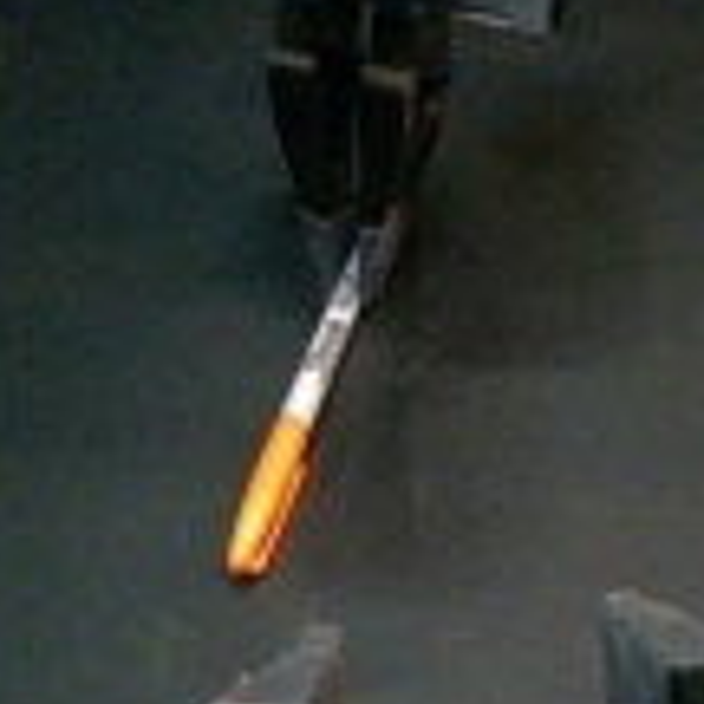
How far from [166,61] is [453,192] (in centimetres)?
16.8

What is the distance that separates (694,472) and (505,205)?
0.131 metres

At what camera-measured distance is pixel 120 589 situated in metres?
0.368

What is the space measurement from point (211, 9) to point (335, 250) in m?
0.183

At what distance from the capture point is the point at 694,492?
13.97 inches

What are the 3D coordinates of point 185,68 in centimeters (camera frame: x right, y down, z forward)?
(-8.1, -10.4, 53.1)

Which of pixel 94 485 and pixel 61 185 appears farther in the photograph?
pixel 61 185

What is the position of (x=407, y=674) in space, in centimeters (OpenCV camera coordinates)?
(1.8, 8.0, 33.3)

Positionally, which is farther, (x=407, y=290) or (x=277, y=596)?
(x=407, y=290)

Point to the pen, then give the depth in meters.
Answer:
(296, 420), 0.380 meters

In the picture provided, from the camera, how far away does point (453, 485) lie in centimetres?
37.2

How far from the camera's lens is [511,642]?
1.094ft

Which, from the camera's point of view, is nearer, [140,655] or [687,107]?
[140,655]

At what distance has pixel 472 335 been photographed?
40.9cm

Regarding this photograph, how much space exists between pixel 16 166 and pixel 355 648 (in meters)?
0.268

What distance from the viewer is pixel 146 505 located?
386mm

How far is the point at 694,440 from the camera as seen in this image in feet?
1.204

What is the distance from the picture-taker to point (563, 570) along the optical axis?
0.346 meters
